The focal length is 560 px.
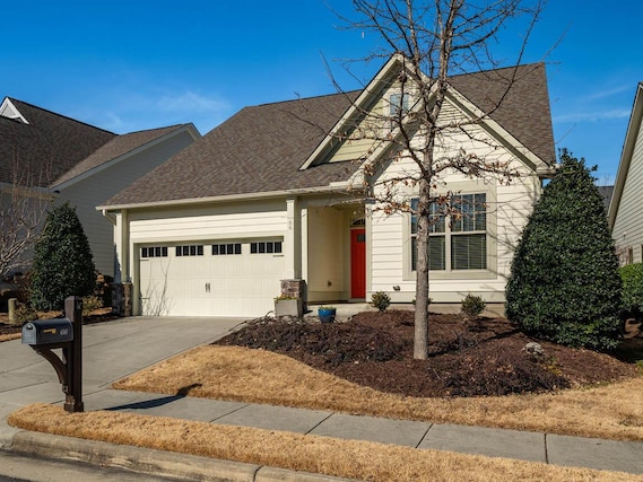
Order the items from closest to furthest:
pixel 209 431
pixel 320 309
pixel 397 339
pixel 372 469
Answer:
pixel 372 469, pixel 209 431, pixel 397 339, pixel 320 309

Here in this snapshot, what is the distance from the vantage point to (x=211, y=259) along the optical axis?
16291 millimetres

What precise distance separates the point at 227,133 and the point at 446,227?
10628 millimetres

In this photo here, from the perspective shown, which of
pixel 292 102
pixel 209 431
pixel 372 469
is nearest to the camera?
pixel 372 469

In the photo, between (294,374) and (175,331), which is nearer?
(294,374)

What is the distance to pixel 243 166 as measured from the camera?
1734 cm

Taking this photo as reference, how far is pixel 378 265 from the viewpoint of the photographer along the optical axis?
1364cm

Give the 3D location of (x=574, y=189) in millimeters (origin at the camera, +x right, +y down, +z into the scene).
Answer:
(4650, -955, 10353)

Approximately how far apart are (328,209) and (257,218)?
198cm

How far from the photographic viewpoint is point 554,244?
9909mm

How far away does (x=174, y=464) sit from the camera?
5532 mm

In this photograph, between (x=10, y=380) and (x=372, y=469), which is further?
(x=10, y=380)

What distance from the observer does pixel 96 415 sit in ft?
22.7

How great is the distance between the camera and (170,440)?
5.90 meters

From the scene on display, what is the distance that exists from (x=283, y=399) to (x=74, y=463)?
2767mm

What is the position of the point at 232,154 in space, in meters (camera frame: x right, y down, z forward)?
(-2.95, -2.88, 18.68)

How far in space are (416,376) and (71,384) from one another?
15.1 ft

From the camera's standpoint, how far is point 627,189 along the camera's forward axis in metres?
21.3

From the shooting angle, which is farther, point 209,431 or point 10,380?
point 10,380

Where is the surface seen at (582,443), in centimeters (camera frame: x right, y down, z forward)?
(279, 216, 602)

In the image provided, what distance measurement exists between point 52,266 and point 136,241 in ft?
7.96

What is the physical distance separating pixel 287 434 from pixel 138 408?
2.50m

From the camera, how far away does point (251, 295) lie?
1560cm
